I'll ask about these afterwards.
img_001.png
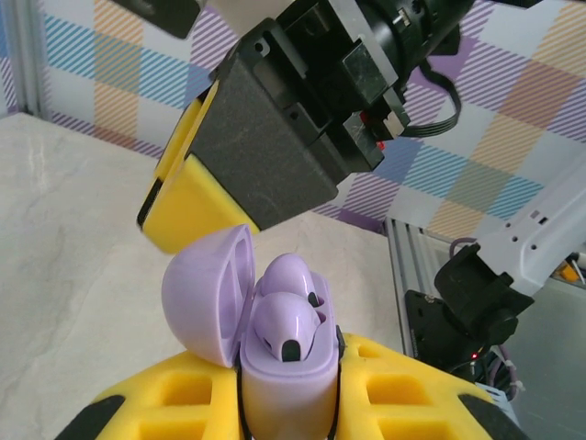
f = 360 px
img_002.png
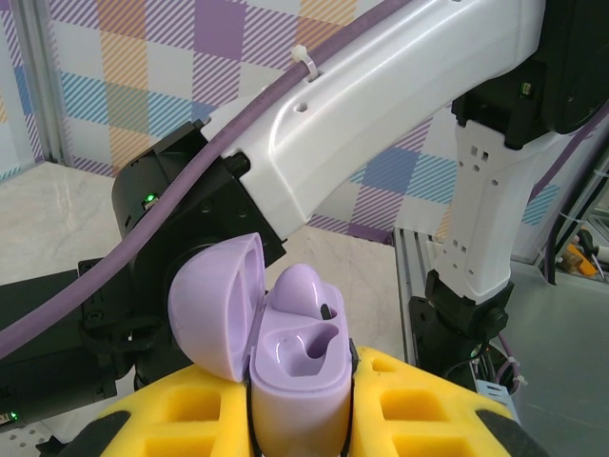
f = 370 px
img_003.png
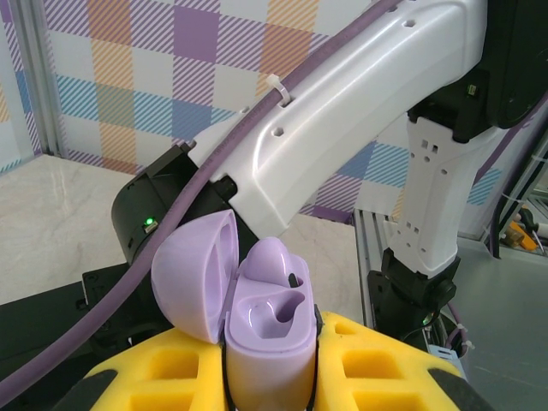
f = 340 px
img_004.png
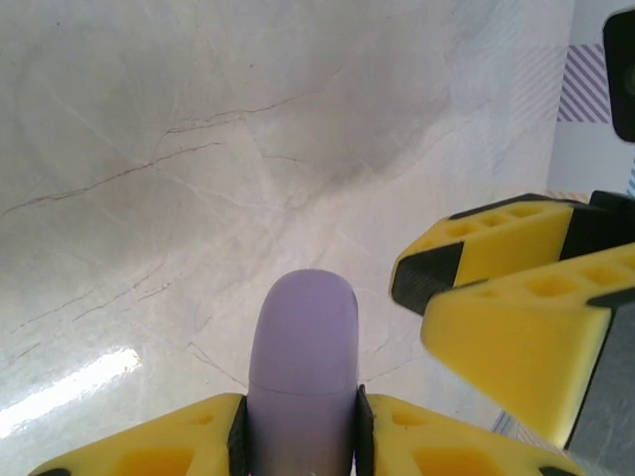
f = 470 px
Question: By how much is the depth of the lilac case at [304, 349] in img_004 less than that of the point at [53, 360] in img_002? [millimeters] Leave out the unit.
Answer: 92

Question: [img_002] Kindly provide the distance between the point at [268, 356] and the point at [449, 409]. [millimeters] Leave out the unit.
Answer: 33

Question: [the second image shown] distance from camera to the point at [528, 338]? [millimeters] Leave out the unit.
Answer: 557

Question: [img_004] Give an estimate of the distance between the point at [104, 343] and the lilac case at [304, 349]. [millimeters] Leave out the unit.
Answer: 72

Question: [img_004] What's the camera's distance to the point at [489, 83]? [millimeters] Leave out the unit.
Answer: 334

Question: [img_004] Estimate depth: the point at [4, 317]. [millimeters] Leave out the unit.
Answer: 103

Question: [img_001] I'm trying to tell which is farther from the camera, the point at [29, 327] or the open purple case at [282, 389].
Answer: point at [29, 327]

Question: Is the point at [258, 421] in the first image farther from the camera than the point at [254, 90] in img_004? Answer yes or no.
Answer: no

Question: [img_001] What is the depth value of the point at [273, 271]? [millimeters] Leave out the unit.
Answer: 89

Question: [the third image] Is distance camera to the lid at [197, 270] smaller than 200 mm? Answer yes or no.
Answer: yes

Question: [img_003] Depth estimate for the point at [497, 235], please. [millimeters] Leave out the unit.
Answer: 697

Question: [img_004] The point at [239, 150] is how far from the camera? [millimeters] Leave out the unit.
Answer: 153

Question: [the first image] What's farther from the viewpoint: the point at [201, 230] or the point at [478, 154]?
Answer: point at [478, 154]

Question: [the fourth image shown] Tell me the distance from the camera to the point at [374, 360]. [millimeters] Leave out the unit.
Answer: 267

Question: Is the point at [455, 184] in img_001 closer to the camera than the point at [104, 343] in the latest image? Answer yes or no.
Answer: no

